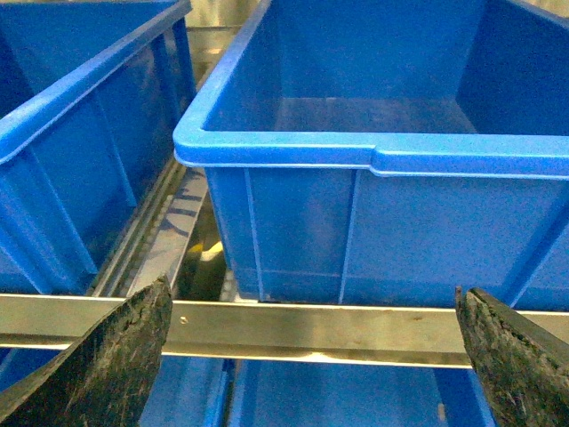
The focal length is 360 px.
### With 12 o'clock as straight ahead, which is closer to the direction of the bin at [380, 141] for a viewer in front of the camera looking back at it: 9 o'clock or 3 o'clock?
9 o'clock

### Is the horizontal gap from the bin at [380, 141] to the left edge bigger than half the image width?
yes

